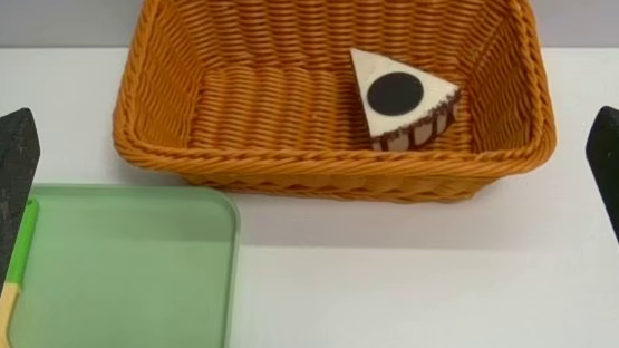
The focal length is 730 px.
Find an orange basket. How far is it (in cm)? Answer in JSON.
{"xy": [239, 117], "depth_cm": 60.1}
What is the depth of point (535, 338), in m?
0.475
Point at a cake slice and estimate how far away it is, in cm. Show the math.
Position in the image: (407, 98)
Endpoints: (362, 103), (454, 84)
Size in the image = √((454 − 362)² + (103 − 84)²) = 94 px
Actual size ≈ 6.7 cm
Depth = focal length × actual size ÷ size in the image = 730 × 6.7 ÷ 94 = 52.0 cm
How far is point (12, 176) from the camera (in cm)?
10.9
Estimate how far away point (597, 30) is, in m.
0.619
